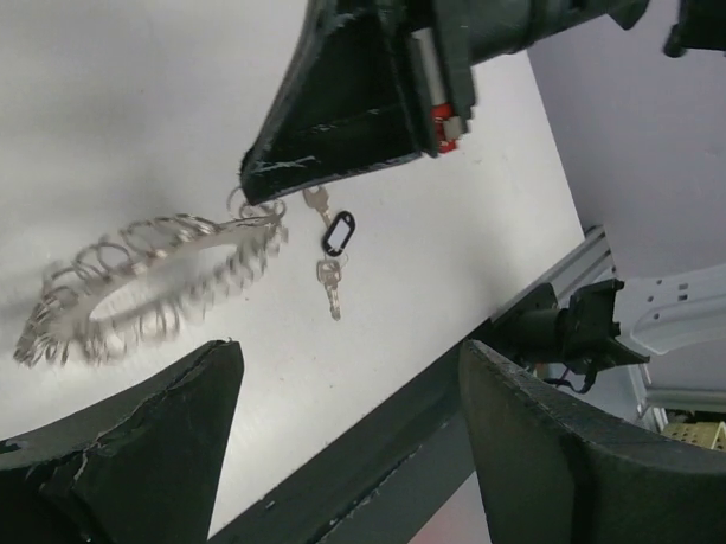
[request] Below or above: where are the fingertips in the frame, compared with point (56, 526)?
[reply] above
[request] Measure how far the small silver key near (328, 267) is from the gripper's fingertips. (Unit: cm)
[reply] about 28.3 cm
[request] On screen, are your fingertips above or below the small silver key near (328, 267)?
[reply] below
